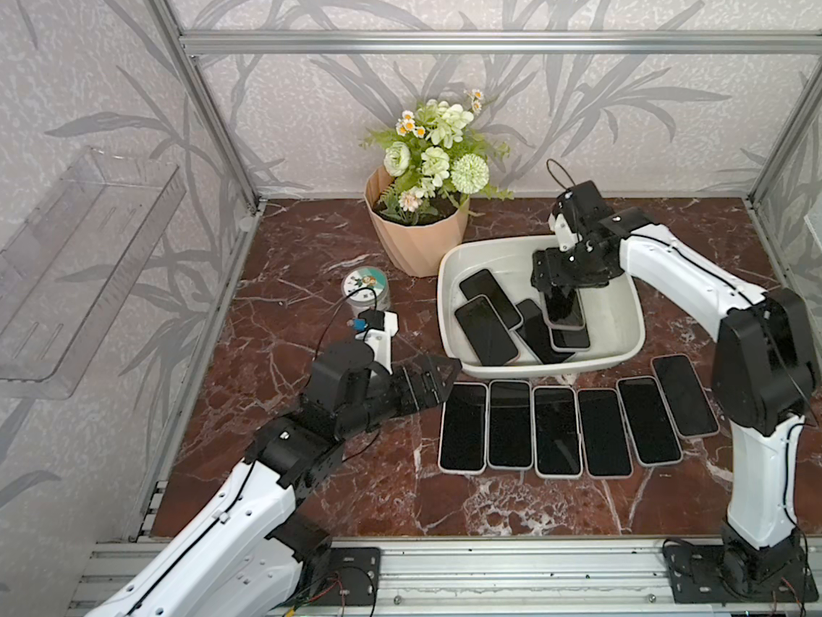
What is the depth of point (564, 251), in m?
0.870
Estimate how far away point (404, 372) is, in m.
0.681
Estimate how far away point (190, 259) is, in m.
1.044
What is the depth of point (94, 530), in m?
0.779
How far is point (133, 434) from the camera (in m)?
0.869
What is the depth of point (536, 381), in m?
0.941
